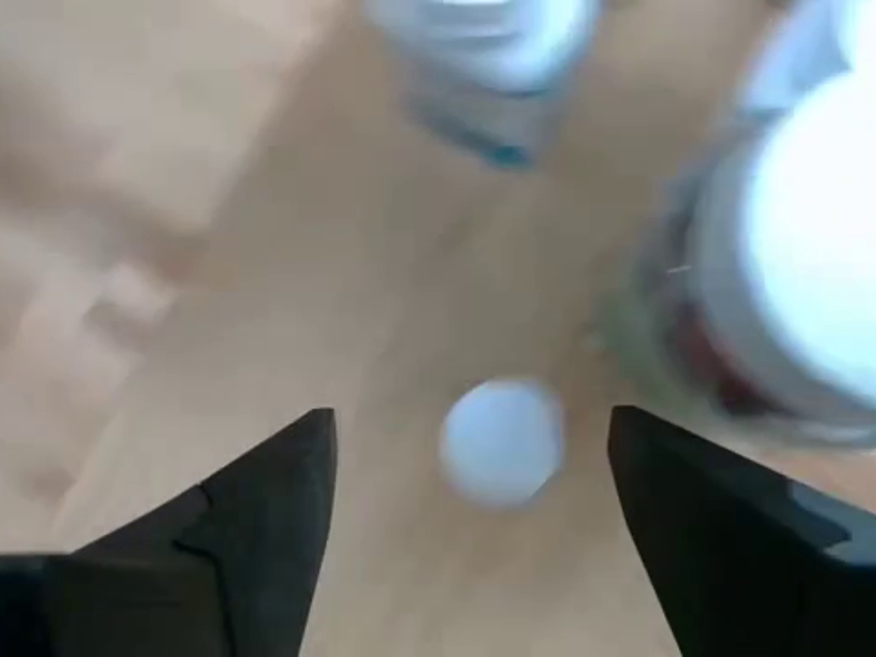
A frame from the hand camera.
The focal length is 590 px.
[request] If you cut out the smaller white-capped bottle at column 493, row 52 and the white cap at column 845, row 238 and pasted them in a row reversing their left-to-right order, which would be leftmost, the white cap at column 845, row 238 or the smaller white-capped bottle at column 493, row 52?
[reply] The white cap.
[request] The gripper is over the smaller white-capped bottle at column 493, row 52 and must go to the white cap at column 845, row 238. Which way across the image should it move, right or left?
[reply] Right.
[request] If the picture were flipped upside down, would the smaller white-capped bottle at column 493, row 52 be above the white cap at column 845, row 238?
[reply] No.
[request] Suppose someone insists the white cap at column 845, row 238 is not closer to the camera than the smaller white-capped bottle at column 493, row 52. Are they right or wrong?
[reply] Wrong.
